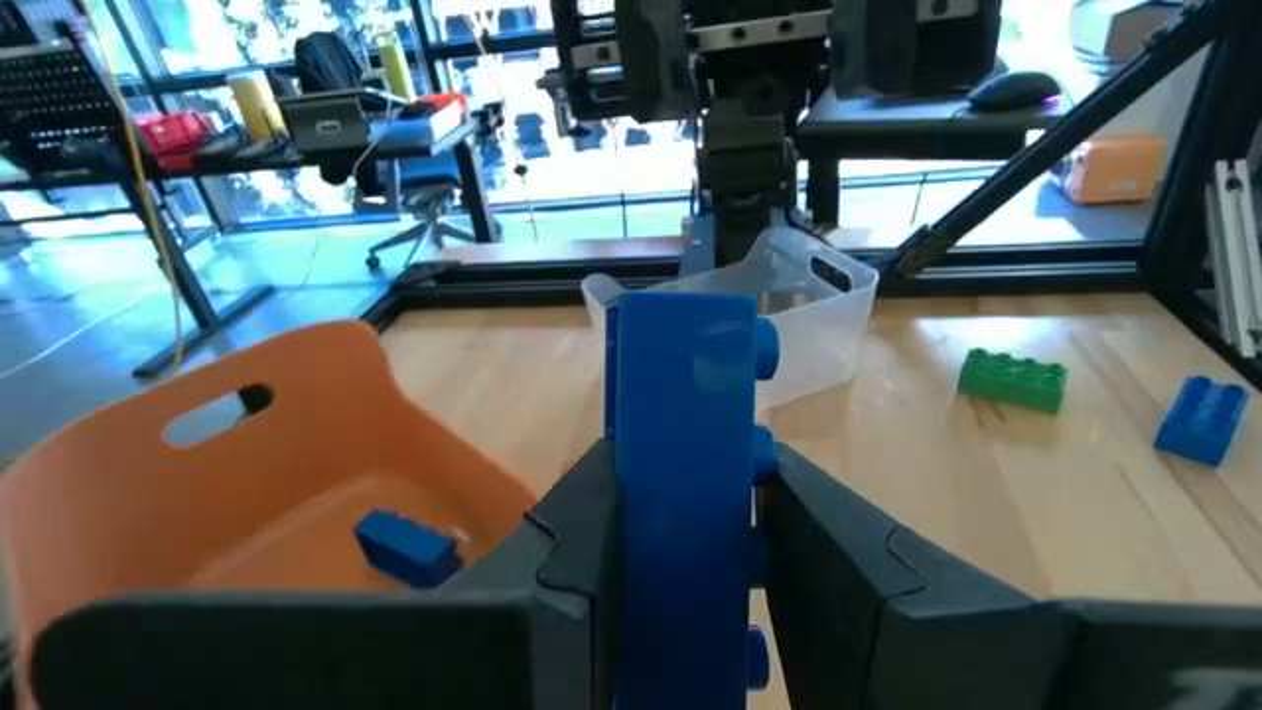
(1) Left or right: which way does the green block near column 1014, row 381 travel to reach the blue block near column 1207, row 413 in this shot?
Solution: Right.
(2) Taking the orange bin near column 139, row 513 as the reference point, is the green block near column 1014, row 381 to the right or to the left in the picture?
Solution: Right.
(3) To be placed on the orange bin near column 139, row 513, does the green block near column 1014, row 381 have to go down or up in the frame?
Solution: Down.
